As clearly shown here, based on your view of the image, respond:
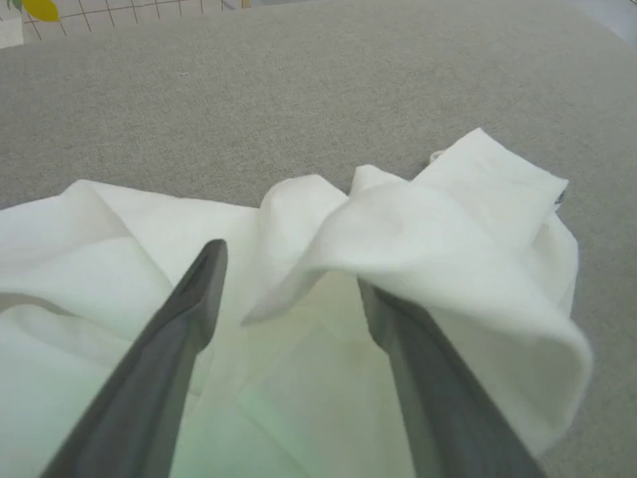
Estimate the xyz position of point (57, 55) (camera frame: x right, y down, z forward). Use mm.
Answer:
(-180, -127, 200)

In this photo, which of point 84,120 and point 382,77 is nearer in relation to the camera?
point 84,120

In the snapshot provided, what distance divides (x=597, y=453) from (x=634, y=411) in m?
0.037

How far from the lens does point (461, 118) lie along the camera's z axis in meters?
0.253

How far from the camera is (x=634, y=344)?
0.205m

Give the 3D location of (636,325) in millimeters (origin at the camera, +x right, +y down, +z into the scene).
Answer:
(187, 51, 211)

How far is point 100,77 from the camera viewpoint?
19.8 centimetres

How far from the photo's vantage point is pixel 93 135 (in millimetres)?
175

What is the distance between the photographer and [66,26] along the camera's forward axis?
1.957 ft

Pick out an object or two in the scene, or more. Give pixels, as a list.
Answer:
- garment (49,265)

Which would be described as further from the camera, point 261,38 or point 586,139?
point 586,139

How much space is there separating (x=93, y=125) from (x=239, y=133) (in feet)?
0.283

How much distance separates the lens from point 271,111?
0.214 meters

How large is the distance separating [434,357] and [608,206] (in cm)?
25.5

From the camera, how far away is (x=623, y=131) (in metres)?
0.299

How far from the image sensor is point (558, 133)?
0.275 m

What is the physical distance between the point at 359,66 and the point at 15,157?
236mm

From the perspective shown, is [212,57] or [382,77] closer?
[212,57]
